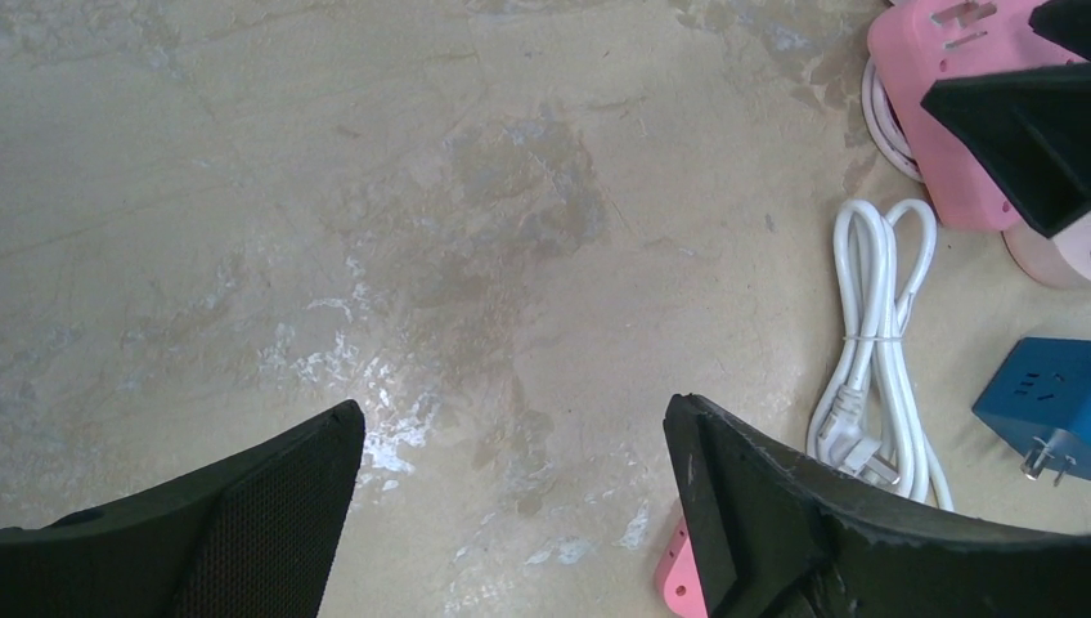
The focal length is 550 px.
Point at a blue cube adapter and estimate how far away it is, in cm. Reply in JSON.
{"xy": [1036, 399], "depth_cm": 31.3}
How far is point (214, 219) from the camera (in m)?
0.277
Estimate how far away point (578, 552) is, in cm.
30.6
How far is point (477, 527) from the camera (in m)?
0.298
